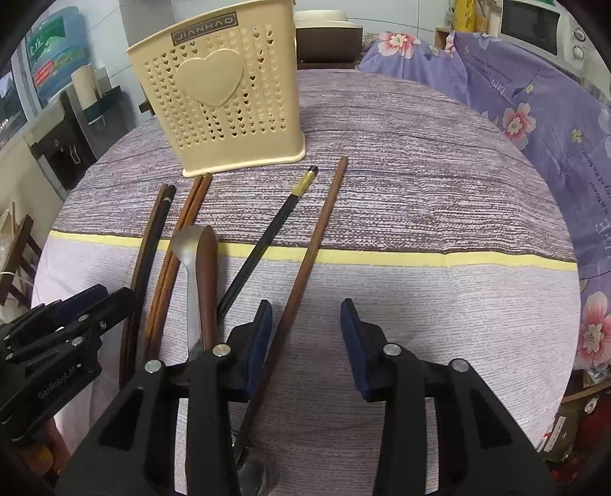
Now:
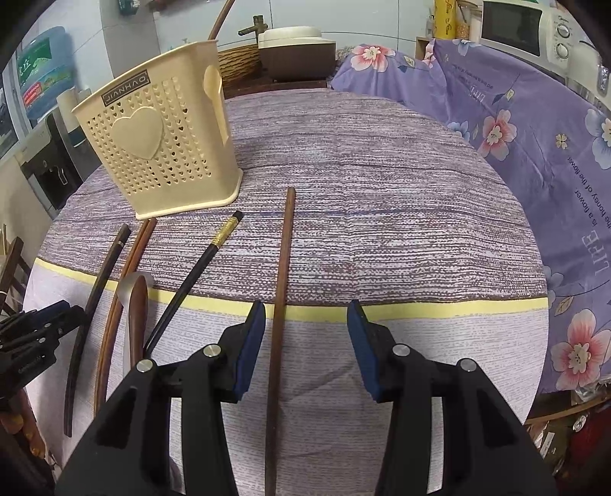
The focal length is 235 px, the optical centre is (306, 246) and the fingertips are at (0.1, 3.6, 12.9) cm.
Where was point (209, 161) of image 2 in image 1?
[287, 113]
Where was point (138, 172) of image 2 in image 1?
[199, 122]
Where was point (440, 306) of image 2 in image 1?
[507, 257]
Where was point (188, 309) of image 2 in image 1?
[274, 260]
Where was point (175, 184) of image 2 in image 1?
[242, 136]
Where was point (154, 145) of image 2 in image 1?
[227, 91]
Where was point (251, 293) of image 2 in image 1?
[347, 242]
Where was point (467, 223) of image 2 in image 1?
[514, 193]
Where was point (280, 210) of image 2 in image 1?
[355, 169]
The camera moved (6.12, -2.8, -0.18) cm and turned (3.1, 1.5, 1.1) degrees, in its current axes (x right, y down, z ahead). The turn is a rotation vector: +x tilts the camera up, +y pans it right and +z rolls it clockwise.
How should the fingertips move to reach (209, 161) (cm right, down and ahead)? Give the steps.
Match in image 1: (287, 113)
Lens distortion: too large to triangulate
Depth by eye: about 18.2 cm
Right of the camera: about -8.4 cm
Down from the camera: about -7.4 cm
Offset = (right, down, depth) - fingertips = (-8.4, -7.4, 18.2) - (0.1, 3.6, 12.9) = (-8.5, -11.0, 5.3) cm
Would the fingertips close on that exact spot? no
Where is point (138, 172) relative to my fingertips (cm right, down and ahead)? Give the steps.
Match in image 1: (199, 122)
Lens distortion: too large to triangulate
Depth by eye: about 17.9 cm
Right of the camera: about -16.5 cm
Down from the camera: about -7.2 cm
Offset = (right, down, depth) - fingertips = (-16.5, -7.2, 17.9) - (0.1, 3.6, 12.9) = (-16.6, -10.8, 5.0) cm
Would the fingertips close on that exact spot? no
